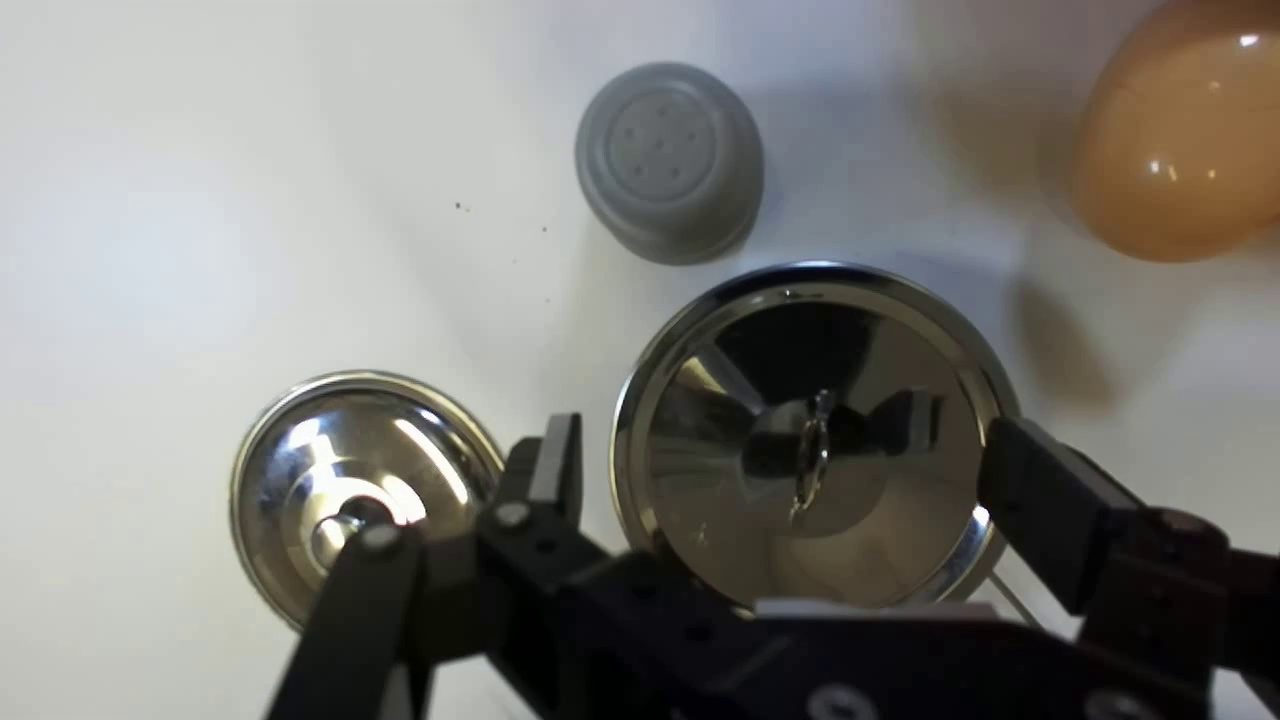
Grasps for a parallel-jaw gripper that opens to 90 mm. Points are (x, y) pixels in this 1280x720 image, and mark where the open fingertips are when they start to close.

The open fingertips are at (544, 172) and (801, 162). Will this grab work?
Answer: Yes

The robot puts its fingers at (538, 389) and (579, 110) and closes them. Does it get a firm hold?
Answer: No

